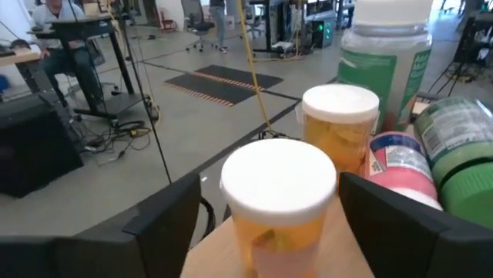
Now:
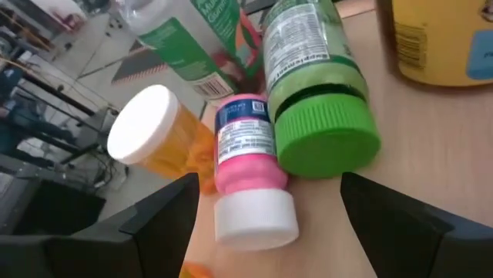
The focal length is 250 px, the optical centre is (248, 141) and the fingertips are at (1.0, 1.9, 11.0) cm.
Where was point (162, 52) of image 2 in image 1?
[356, 73]
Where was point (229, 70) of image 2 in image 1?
[389, 117]
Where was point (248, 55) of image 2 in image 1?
[407, 117]
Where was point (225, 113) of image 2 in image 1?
[394, 139]
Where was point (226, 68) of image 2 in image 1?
[389, 114]
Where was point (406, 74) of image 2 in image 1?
out of view
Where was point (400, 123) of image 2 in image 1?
out of view
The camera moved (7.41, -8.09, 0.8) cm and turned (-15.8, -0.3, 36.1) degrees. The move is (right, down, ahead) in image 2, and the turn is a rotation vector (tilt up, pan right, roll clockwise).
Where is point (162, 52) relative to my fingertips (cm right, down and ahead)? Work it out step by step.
Match in image 1: (356, 73)
Lens distortion: small
Without the rotation = (356, 73) rotated by (15.8, 0.3, -36.1) degrees = (281, -68)
Disparity in y = -68 − 52 = -120 px
Pixels from centre = -68 − 141 = -209 px
Depth = (focal length × move down − pixels from centre × move ahead) / disparity = (250 × (-8.09) − (-209) × 0.8) / (-120) = (-2022.5 − (-167.2)) / (-120) = -1855.3 / (-120) = 15.5 cm
Right of the camera = (x − centre x) × depth / focal length = (162 − 248) × 15.5 / 250 = -5.3 cm
Down from the camera = (y − centre y) × depth / focal length = (52 − 141) × 15.5 / 250 = -5.5 cm
From the fingertips = (right, down, depth) − fingertips = (-5.3, -5.5, 15.5) − (1.0, 1.9, 11.0) = (-6.3, -7.4, 4.5) cm
Between the fingers? no
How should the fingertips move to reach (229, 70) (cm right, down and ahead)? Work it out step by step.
Match in image 1: (389, 117)
Lens distortion: small
Without the rotation = (389, 117) rotated by (15.8, 0.3, -36.1) degrees = (338, -44)
Disparity in y = -44 − 70 = -114 px
Pixels from centre = -44 − 141 = -185 px
Depth = (focal length × move down − pixels from centre × move ahead) / disparity = (250 × (-8.09) − (-185) × 0.8) / (-114) = (-2022.5 − (-148)) / (-114) = -1874.5 / (-114) = 16.4 cm
Right of the camera = (x − centre x) × depth / focal length = (229 − 248) × 16.4 / 250 = -1.2 cm
Down from the camera = (y − centre y) × depth / focal length = (70 − 141) × 16.4 / 250 = -4.7 cm
From the fingertips = (right, down, depth) − fingertips = (-1.2, -4.7, 16.4) − (1.0, 1.9, 11.0) = (-2.2, -6.6, 5.4) cm
Between the fingers? no
